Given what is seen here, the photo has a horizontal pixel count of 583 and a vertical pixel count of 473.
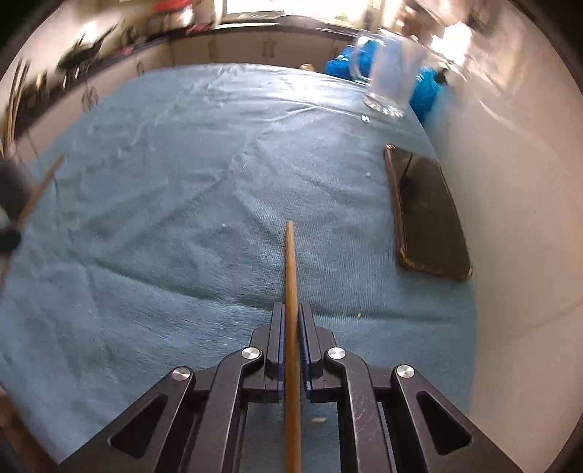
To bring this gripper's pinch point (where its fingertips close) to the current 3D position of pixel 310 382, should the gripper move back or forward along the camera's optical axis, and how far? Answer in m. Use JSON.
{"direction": "back", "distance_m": 0.057}

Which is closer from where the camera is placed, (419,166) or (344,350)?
(344,350)

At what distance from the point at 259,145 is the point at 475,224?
1.167 feet

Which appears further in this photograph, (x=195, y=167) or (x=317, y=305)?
(x=195, y=167)

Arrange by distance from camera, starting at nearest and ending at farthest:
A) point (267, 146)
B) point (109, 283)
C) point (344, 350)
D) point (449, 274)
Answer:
point (344, 350), point (109, 283), point (449, 274), point (267, 146)

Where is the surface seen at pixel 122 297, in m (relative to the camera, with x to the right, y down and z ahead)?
(-0.115, 0.032, 0.123)

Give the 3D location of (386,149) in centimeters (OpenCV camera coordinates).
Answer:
(11.6, -12.0, 22.6)

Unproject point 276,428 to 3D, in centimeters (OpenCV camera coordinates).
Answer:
(-0.6, 9.9, 9.6)

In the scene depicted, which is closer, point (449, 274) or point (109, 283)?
point (109, 283)

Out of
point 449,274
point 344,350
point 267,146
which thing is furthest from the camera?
point 267,146

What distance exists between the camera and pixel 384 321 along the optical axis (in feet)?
0.441

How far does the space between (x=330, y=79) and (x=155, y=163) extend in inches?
15.33

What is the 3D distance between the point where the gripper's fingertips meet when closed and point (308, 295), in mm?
19

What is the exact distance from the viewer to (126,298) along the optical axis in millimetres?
123

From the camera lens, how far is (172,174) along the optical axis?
0.598 feet

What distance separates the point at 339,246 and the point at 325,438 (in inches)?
5.17

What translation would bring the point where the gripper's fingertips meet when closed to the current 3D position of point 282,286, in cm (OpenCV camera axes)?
(-0.4, -1.4, 1.2)

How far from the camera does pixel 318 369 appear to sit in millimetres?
76

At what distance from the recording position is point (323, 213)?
6.89 inches

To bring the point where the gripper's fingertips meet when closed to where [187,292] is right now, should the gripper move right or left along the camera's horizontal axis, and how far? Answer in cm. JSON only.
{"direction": "left", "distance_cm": 6.5}

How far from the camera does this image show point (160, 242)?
147 millimetres

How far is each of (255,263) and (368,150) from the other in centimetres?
18.9

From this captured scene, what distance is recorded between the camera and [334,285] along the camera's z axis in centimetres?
14.6

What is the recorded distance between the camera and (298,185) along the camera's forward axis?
18.8cm

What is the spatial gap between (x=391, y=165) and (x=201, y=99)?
0.285 m

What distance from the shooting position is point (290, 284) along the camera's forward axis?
0.449 feet

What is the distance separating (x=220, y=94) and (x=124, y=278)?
1.002 feet
